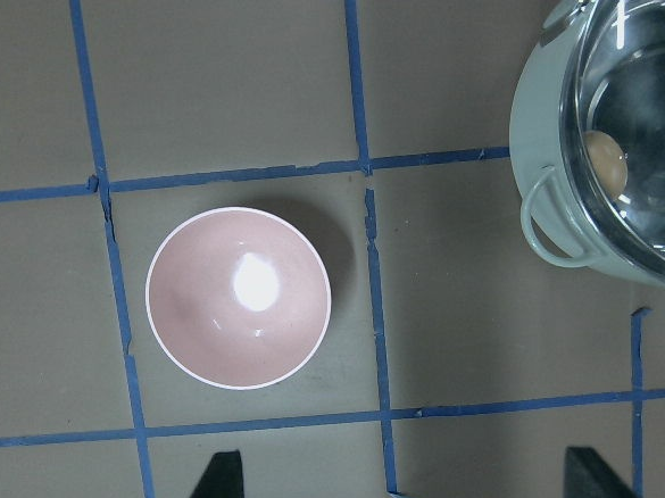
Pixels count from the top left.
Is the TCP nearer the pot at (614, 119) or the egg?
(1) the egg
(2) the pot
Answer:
(1) the egg
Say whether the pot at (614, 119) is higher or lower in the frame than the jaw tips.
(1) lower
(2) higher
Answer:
(2) higher
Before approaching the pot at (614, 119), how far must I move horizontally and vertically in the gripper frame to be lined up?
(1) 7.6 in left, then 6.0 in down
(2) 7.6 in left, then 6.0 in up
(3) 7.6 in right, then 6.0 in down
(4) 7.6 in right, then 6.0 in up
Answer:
(4) 7.6 in right, then 6.0 in up
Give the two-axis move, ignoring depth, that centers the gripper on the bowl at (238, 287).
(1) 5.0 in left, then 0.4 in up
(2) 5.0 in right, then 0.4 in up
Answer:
(1) 5.0 in left, then 0.4 in up
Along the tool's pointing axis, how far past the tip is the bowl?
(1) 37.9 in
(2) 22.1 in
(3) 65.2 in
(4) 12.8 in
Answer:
(4) 12.8 in
